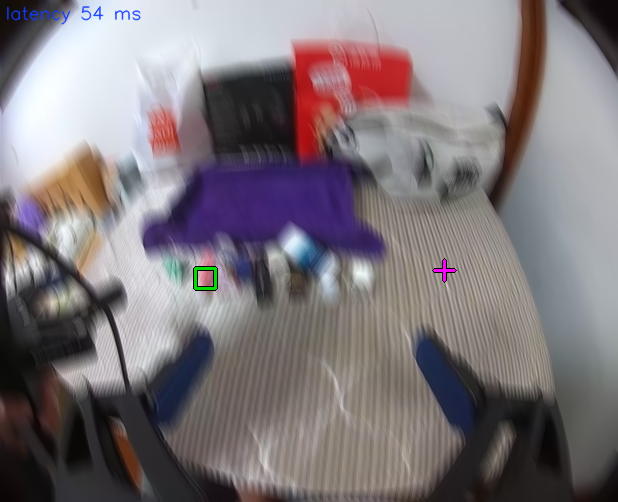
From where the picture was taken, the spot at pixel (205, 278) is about 31 centimeters away.
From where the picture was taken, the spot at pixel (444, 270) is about 33 centimeters away.
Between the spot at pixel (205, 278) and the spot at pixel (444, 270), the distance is 36 centimeters.
